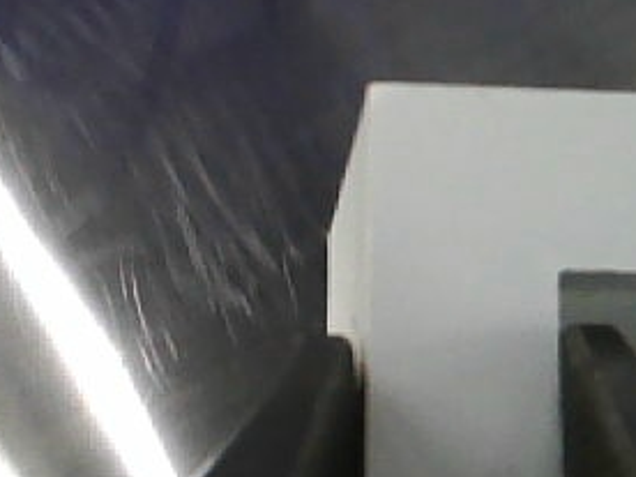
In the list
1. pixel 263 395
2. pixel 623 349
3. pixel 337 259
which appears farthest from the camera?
pixel 263 395

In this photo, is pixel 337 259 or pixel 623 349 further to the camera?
pixel 337 259

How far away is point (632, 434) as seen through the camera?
94mm

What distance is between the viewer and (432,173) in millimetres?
123

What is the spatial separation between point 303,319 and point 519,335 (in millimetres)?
274

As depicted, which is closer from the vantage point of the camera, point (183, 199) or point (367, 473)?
point (367, 473)

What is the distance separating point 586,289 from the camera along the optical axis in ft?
0.436

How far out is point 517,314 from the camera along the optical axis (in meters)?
0.125

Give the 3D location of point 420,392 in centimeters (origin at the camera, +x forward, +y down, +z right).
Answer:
(11.7, 1.6, 1.0)

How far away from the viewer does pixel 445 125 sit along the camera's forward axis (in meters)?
0.126

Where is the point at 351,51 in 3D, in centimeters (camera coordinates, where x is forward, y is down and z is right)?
(41.8, -6.9, 1.2)

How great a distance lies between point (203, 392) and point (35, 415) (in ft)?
0.175

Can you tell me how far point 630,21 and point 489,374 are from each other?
0.316 metres

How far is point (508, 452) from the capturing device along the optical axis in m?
0.117

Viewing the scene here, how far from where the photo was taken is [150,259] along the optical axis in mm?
407

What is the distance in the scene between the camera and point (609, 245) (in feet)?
0.423

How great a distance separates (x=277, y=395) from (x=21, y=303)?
31.5 cm

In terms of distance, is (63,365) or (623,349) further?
(63,365)

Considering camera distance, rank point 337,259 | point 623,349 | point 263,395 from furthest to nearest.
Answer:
1. point 263,395
2. point 337,259
3. point 623,349

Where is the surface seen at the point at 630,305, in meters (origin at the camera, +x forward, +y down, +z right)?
(0.138, 0.008, 0.038)

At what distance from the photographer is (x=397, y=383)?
117mm

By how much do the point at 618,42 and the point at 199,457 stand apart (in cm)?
20.5

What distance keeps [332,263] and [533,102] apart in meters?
0.047
